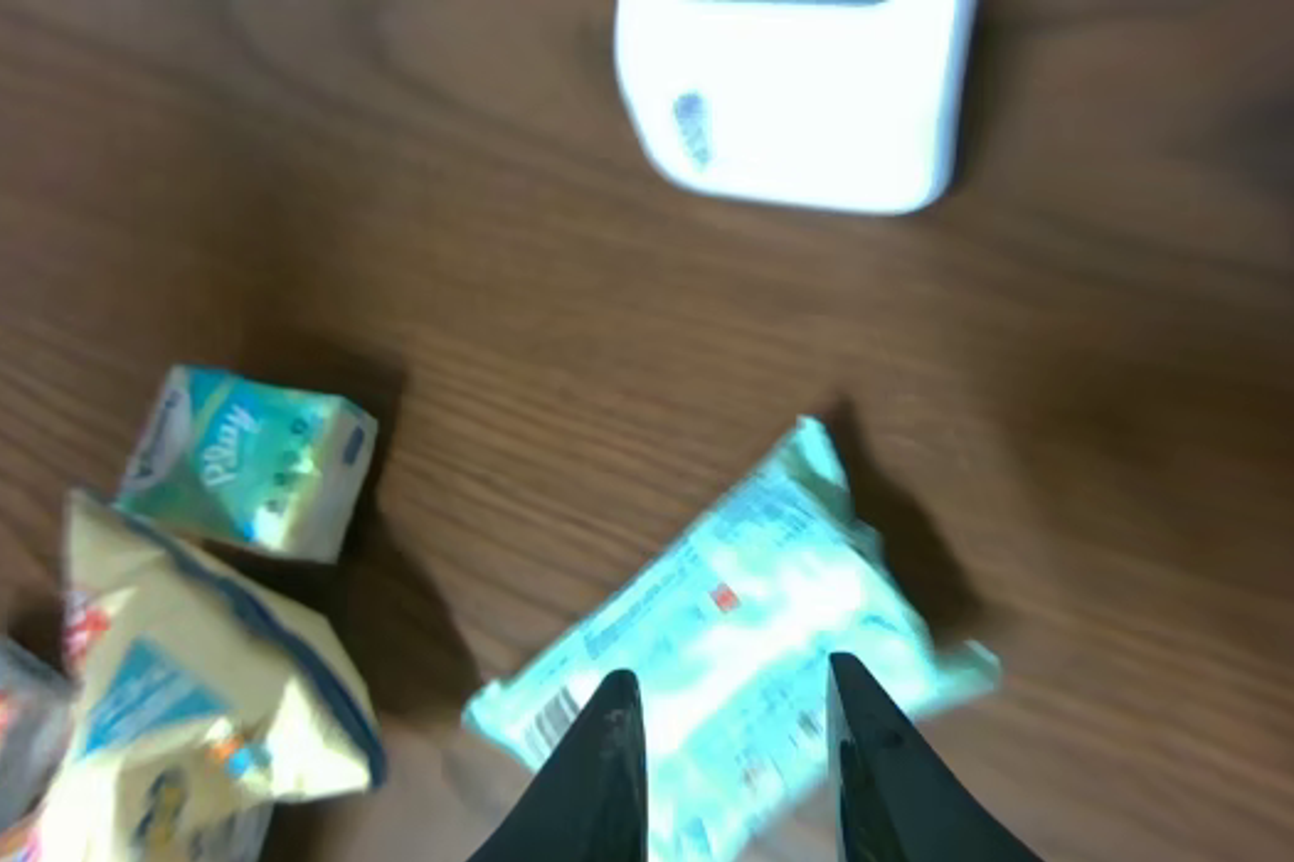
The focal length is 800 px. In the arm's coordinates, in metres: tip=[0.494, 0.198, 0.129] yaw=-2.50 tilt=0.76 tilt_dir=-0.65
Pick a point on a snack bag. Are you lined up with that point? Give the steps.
Snack bag: at (227, 727)
Going straight down, the gripper lands at: (831, 704)
Offset right in the picture ≈ -0.145 m
Offset up in the picture ≈ -0.007 m
Picture right, in the arm's axes = (cos(yaw), sin(yaw)) = (cos(-2.50), sin(-2.50)) = (-0.801, -0.598)
Picture up, in the arm's axes = (-sin(yaw), cos(yaw)) = (0.598, -0.801)
Move = offset right · picture right + offset up · picture up = -0.145 · (-0.801, -0.598) + (-0.007) · (0.598, -0.801) = (0.112, 0.092) m
Goal = tip + move = (0.494, 0.198) + (0.112, 0.092) = (0.606, 0.290) m
Distance to move = √(0.112² + 0.092²) = 0.145 m
Lined up (within 0.02 m)? 0.145 ≥ 0.02, so no
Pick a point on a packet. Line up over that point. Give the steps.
Packet: at (255, 451)
Going straight down, the gripper lands at: (831, 704)
Offset right in the picture ≈ -0.169 m
Offset up in the picture ≈ 0.071 m
Picture right, in the arm's axes = (cos(yaw), sin(yaw)) = (cos(-2.50), sin(-2.50)) = (-0.801, -0.598)
Picture up, in the arm's axes = (-sin(yaw), cos(yaw)) = (0.598, -0.801)
Move = offset right · picture right + offset up · picture up = -0.169 · (-0.801, -0.598) + 0.071 · (0.598, -0.801) = (0.178, 0.044) m
Goal = tip + move = (0.494, 0.198) + (0.178, 0.044) = (0.672, 0.242) m
Distance to move = √(0.178² + 0.044²) = 0.183 m
Lined up to begin with (within 0.02 m)? 0.183 ≥ 0.02, so no
